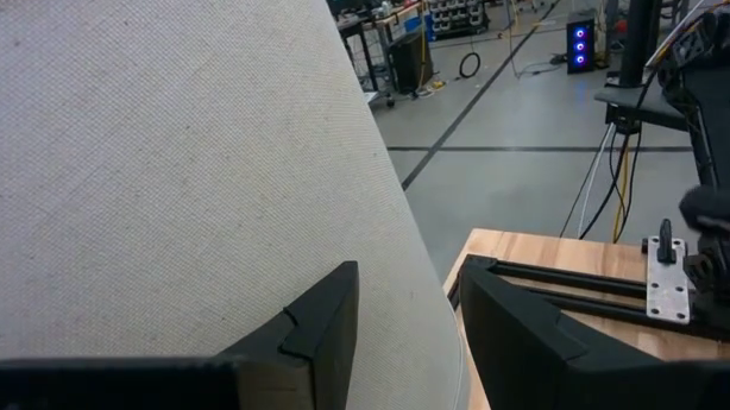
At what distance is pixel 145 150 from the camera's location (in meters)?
0.072

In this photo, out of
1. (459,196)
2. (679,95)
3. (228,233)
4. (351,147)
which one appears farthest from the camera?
(459,196)

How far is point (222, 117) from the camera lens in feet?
0.271

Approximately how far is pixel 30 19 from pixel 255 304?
0.218 feet

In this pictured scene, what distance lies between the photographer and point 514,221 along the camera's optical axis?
2.160 m

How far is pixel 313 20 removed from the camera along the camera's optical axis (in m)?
0.112

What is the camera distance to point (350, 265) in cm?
10.4

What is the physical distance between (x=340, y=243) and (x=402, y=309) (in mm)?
39

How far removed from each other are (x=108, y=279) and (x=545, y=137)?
3.147 meters

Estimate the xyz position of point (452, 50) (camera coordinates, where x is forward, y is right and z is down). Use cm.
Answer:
(522.1, 119.1, -210.1)

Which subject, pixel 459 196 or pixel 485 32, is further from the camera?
pixel 485 32

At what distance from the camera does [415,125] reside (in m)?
3.703

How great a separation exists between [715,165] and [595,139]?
248.1 cm

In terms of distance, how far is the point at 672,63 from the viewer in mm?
496

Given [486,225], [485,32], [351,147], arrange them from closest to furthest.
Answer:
[351,147], [486,225], [485,32]

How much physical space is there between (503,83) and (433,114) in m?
0.840

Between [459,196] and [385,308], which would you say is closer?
[385,308]

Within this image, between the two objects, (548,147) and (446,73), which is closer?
(548,147)

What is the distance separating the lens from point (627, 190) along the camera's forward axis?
1.318 m

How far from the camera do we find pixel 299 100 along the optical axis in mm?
100

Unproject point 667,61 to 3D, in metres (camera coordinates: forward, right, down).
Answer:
(0.507, 0.409, -0.194)

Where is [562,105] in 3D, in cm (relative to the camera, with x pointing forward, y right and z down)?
(318.4, 166.2, -83.8)

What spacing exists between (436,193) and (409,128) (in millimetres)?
1213
